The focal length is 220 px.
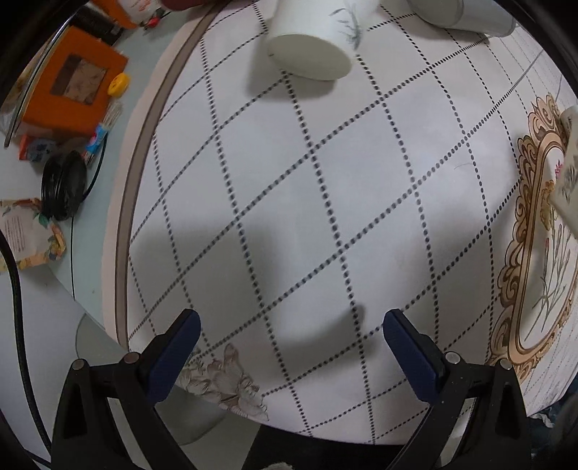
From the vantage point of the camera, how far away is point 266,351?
0.483 ft

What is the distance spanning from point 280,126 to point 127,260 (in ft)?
0.561

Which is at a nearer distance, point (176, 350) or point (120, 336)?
point (176, 350)

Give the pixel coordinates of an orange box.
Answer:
[72,94]

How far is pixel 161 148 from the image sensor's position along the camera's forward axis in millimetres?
144

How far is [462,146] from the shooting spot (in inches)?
4.29

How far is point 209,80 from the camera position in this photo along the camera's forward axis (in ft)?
0.433

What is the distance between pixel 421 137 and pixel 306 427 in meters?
0.248

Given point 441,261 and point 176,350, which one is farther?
point 441,261

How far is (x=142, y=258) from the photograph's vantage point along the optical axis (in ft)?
0.518

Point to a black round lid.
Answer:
[63, 188]

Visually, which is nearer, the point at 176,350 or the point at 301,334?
the point at 176,350

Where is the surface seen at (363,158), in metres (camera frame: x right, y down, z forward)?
(0.045, -0.053, 0.123)

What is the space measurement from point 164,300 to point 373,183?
0.178 metres

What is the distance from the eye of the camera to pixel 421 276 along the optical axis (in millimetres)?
125

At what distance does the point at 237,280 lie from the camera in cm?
14.4

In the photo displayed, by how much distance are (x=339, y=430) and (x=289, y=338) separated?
4.46 inches

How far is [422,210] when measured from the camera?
0.121 m

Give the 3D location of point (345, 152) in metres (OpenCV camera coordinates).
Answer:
(0.034, -0.057, 0.125)
